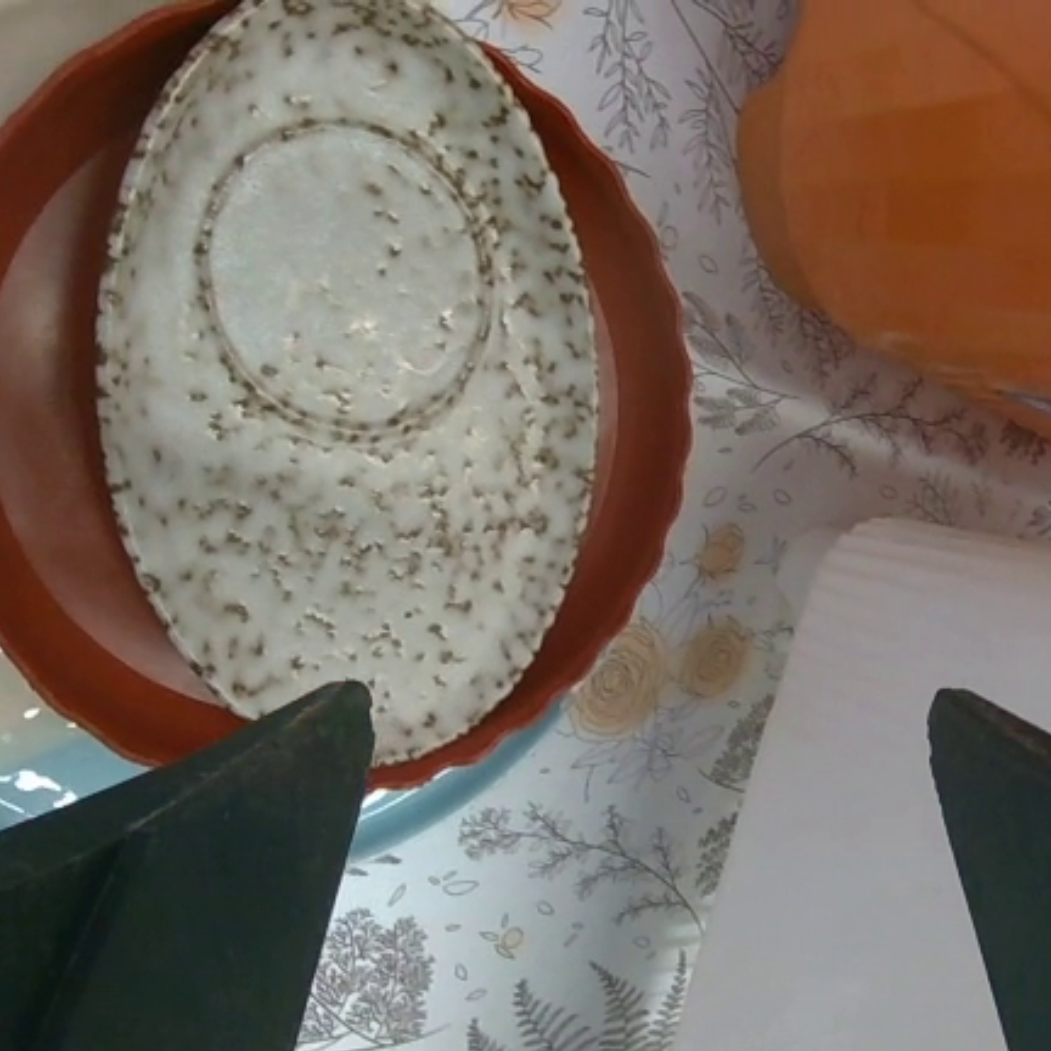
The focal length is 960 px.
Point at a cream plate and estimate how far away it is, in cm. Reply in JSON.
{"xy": [349, 351], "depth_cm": 21.4}
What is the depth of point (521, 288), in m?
0.232
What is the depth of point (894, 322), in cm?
26.5
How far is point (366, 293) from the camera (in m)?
0.213
